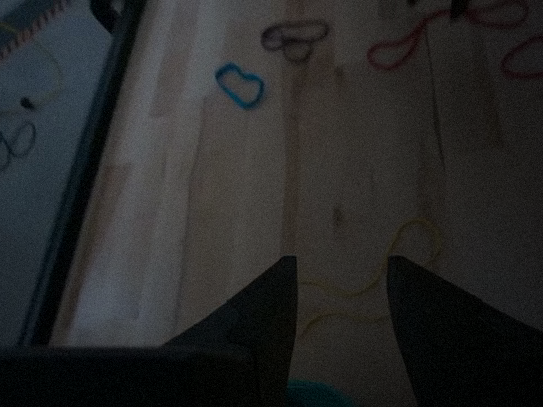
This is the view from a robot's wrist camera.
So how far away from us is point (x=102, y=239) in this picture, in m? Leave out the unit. 0.386
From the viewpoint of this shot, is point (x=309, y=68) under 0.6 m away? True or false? true
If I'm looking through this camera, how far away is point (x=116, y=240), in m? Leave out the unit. 0.377
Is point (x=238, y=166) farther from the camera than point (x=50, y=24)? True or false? false
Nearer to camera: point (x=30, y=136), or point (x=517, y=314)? point (x=517, y=314)
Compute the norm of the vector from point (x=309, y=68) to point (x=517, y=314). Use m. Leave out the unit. 0.276
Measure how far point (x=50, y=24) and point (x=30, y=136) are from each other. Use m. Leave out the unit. 0.908
